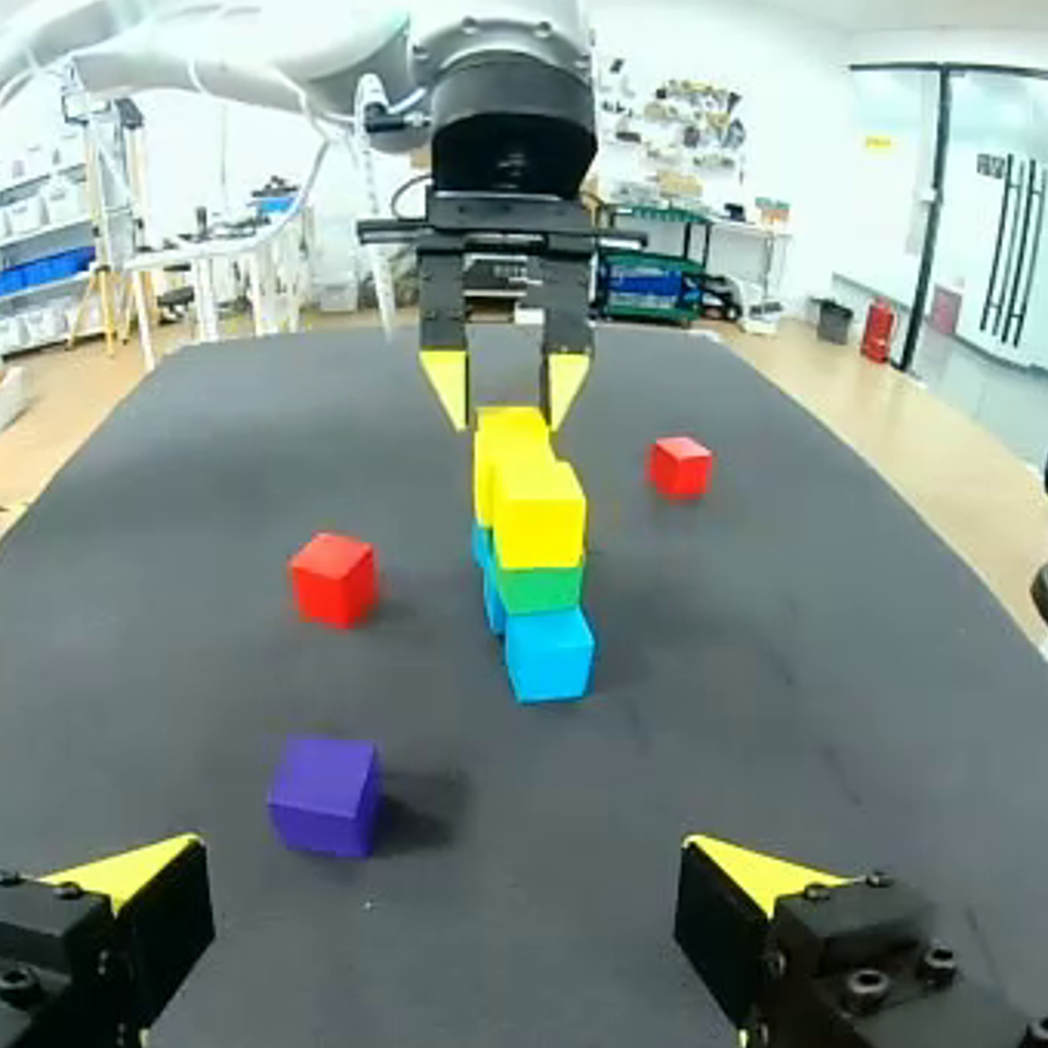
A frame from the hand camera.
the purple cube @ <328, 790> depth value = 20.0 centimetres
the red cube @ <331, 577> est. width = 4.1 centimetres
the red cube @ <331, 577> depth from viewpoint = 28.8 centimetres
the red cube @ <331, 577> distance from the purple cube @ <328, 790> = 11.6 centimetres
